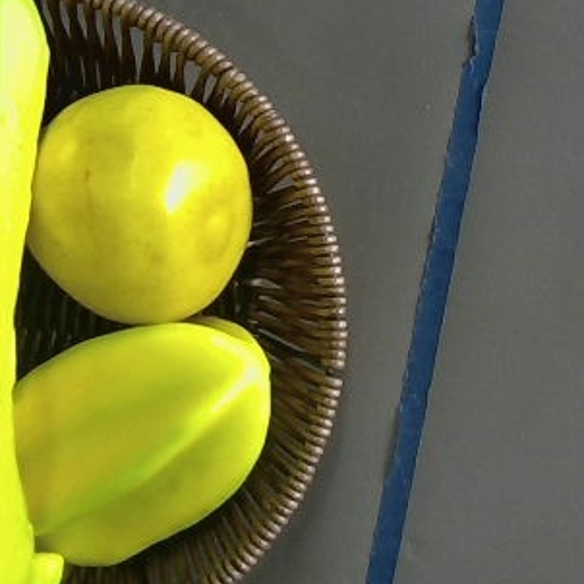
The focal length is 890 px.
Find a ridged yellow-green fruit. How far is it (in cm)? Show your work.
Location: (142, 438)
Edges: (124, 332), (169, 536)
Apparent span = √((169 - 124)² + (536 - 332)²) = 209 px
Actual span ≈ 6.3 cm
Distance = focal length · actual span / apparent span = 890 · 6.3 / 209 = 26.8 cm
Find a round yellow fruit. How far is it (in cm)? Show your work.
Location: (142, 204)
Edges: (140, 86), (140, 323)
Apparent span = 323 - 86 = 237 px
Actual span ≈ 7.1 cm
Distance = focal length · actual span / apparent span = 890 · 7.1 / 237 = 26.7 cm
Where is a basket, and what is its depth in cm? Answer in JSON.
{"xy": [304, 294], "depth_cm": 30.2}
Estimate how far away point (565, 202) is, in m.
0.332
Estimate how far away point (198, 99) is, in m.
0.304
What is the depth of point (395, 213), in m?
0.334
